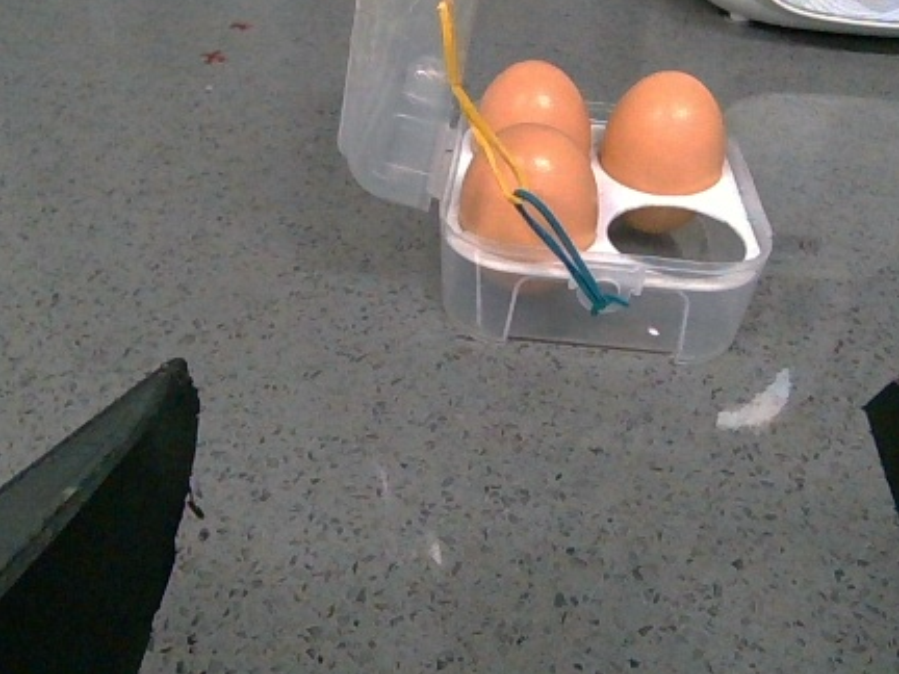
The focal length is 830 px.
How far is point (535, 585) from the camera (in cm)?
18.5
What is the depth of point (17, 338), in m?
0.24
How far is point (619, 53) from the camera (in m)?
0.46
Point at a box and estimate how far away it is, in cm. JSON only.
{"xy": [685, 281], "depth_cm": 23.1}
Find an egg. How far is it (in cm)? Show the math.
Position in the image: (533, 90)
Endpoints: (488, 87), (587, 112)
Size in the image = sqrt((587 - 488)^2 + (112 - 87)^2) = 102 px
Actual size ≈ 3.4 cm
Distance from the camera = focal length * actual size / size in the image = 830 * 3.4 / 102 = 27.7 cm
